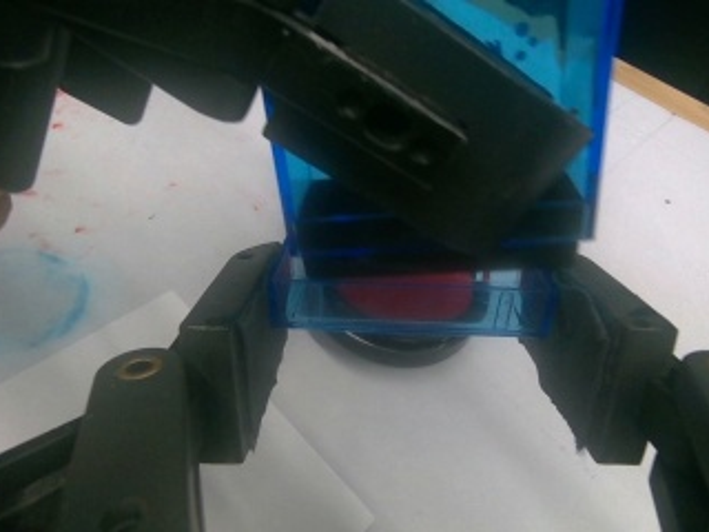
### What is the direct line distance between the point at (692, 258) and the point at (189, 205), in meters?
It comes to 0.239 m.

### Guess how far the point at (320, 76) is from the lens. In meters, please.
0.053 m, roughly.

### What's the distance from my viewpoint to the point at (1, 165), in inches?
Roughly 2.7 in from the viewpoint.

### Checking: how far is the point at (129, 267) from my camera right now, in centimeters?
Maybe 17.8 cm.

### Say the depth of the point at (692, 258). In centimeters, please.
Close to 23.2 cm.

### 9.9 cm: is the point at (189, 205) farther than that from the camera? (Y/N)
Y.

